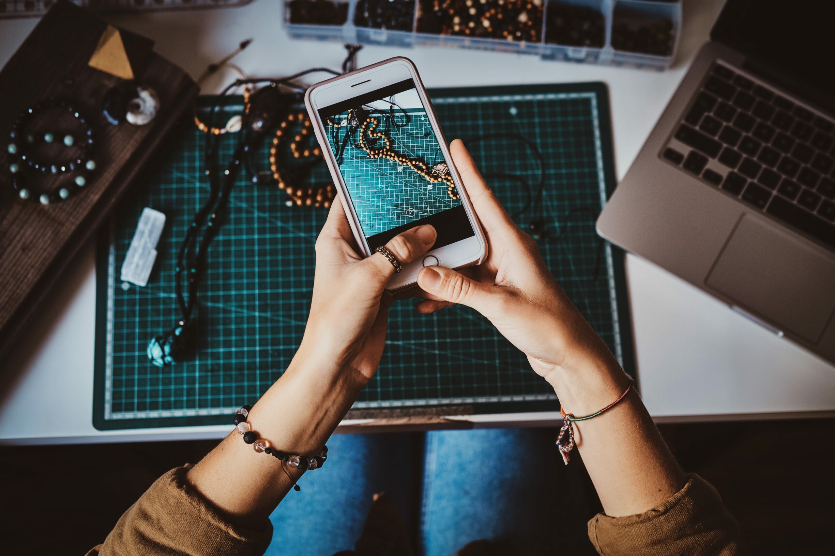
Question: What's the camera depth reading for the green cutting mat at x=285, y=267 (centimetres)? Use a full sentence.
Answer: The green cutting mat at x=285, y=267 is at a depth of 44.6 centimeters.

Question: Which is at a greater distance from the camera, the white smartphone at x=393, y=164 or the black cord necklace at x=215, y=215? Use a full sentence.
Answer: Of the two, the white smartphone at x=393, y=164 and the black cord necklace at x=215, y=215, the farther is the black cord necklace.

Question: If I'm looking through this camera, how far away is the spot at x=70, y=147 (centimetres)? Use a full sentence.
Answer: The spot at x=70, y=147 has a depth from the camera of 40.7 centimeters.

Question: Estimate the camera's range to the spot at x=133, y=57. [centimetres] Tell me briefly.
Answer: The spot at x=133, y=57 is at a depth of 41.4 centimeters.

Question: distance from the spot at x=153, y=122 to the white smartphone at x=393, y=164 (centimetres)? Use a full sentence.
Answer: The Euclidean distance from the spot at x=153, y=122 to the white smartphone at x=393, y=164 measures 19.2 centimeters.

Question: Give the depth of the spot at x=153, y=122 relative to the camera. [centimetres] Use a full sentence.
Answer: The distance between the lens and the spot at x=153, y=122 is 41.9 centimeters.

